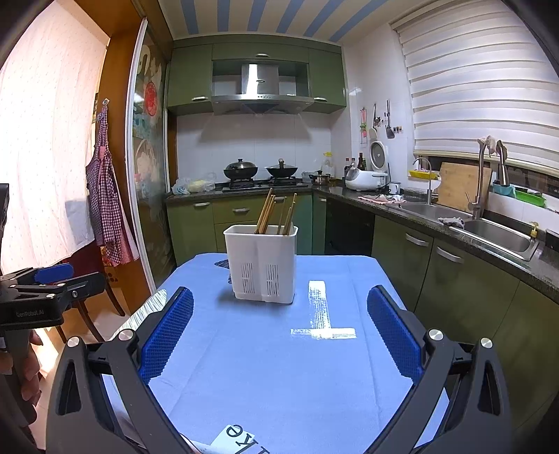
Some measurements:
> What's the distance to pixel (x=266, y=84) from the camera position? Reply in plain English.
Approximately 1.73 metres.
> Compute the depth of pixel (x=334, y=121) in camera coordinates. Reply in plain English.
Maybe 2.16 metres.
> Depth estimate for pixel (x=396, y=145), please. Reply in plain English.
Looks like 1.44 metres.
> How far into the scene is pixel (x=182, y=162), counting from the camera? Reply in plain English.
Somewhere near 2.04 metres.
> Depth to pixel (x=226, y=220), please. Reply in plain English.
Somewhere near 1.78 metres.
> Camera-to-pixel (x=280, y=160) range? Reply in plain English.
Around 1.76 metres.
> How far off is pixel (x=220, y=242) from pixel (x=334, y=121)? Reply in plain English.
Around 1.79 metres.
> What's the distance to pixel (x=220, y=242) from the camera position? Reply in plain English.
Around 1.84 metres.
